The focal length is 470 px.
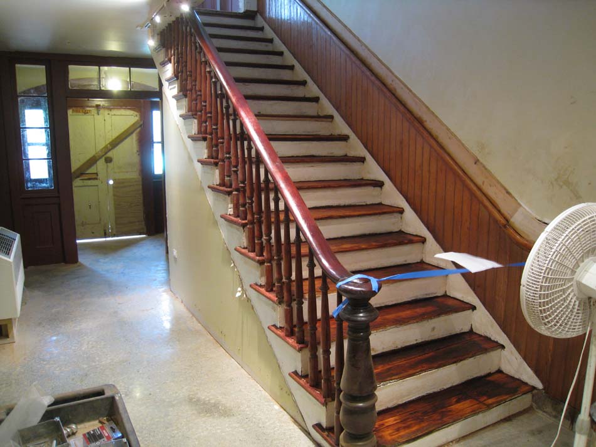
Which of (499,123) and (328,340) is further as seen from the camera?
(499,123)

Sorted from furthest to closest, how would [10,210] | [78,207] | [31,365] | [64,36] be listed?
[78,207]
[10,210]
[64,36]
[31,365]

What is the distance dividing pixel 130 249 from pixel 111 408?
5199mm

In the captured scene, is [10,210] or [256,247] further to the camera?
[10,210]

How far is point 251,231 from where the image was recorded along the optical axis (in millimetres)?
2650

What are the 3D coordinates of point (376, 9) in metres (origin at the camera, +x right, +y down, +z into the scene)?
(0.57, -1.55, 3.37)

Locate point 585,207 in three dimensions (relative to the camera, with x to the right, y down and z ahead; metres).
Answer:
(0.91, -0.05, 1.47)

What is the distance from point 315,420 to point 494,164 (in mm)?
1641

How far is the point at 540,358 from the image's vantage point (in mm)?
2373

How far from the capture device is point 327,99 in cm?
397

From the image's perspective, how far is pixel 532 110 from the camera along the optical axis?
2330 millimetres

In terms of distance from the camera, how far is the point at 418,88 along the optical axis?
306 centimetres

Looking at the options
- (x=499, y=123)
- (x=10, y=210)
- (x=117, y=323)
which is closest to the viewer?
(x=499, y=123)

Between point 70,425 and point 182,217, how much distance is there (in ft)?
7.92

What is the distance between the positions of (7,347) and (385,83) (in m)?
3.40

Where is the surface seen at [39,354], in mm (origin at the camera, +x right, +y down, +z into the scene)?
(-1858, 941, 3350)

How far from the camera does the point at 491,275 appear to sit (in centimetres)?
260

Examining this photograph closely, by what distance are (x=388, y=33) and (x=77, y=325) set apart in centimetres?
336

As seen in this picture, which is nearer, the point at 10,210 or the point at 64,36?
the point at 64,36

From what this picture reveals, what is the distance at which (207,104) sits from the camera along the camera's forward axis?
123 inches

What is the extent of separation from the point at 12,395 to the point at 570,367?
10.1 feet

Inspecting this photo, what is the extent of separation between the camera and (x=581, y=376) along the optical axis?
2170mm

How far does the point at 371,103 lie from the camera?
342 cm
